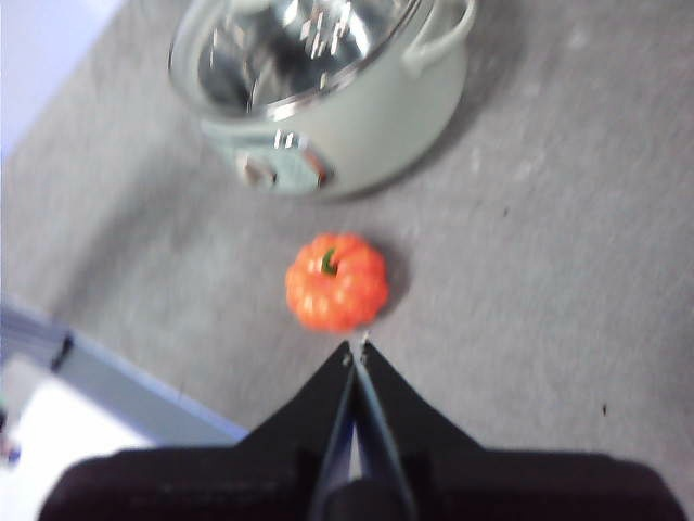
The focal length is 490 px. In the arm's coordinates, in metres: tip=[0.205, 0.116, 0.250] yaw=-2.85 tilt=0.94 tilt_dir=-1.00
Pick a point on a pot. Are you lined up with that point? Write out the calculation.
Pot: at (331, 92)
Going straight down, the gripper lands at: (476, 465)
Gap right in the image ≈ -0.054 m
Gap up in the image ≈ 0.225 m
Image right, in the arm's axes = (cos(yaw), sin(yaw)) = (cos(-2.85), sin(-2.85)) = (-0.958, -0.287)
Image up, in the arm's axes = (-sin(yaw), cos(yaw)) = (0.287, -0.958)
Move = gap right × image right + gap up × image up = -0.054 × (-0.958, -0.287) + 0.225 × (0.287, -0.958) = (0.116, -0.200) m
New position = tip + move = (0.205, 0.116) + (0.116, -0.200) = (0.321, -0.084) m
Length of the move = √(0.116² + (-0.200)²) = 0.231 m
Lined up (within 0.02 m)? 0.231 ≥ 0.02, so no
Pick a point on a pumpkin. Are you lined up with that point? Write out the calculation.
Pumpkin: at (337, 281)
Going straight down, the gripper lands at: (476, 465)
Gap right in the image ≈ -0.083 m
Gap up in the image ≈ 0.127 m
Image right, in the arm's axes = (cos(yaw), sin(yaw)) = (cos(-2.85), sin(-2.85)) = (-0.958, -0.287)
Image up, in the arm's axes = (-sin(yaw), cos(yaw)) = (0.287, -0.958)
Move = gap right × image right + gap up × image up = -0.083 × (-0.958, -0.287) + 0.127 × (0.287, -0.958) = (0.116, -0.098) m
New position = tip + move = (0.205, 0.116) + (0.116, -0.098) = (0.321, 0.018) m
Length of the move = √(0.116² + (-0.098)²) = 0.152 m
Lined up (within 0.02 m)? 0.152 ≥ 0.02, so no
